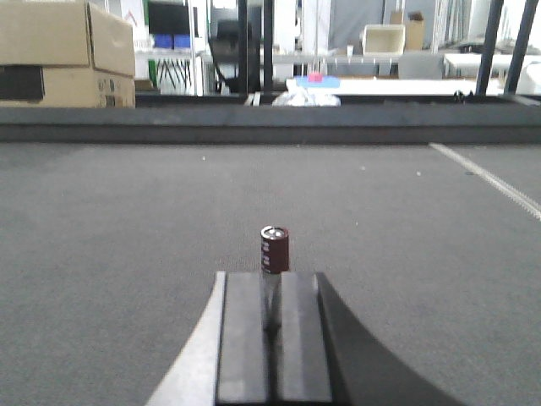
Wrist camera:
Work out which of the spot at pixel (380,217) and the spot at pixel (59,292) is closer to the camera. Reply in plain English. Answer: That's the spot at pixel (59,292).
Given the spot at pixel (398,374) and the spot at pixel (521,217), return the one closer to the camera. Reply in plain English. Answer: That's the spot at pixel (398,374).
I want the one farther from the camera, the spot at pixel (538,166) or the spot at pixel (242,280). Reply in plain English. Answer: Farther: the spot at pixel (538,166)
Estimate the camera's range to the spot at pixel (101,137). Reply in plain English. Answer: 0.910 m from the camera.
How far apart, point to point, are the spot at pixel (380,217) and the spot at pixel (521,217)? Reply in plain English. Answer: I'd say 0.183 m.
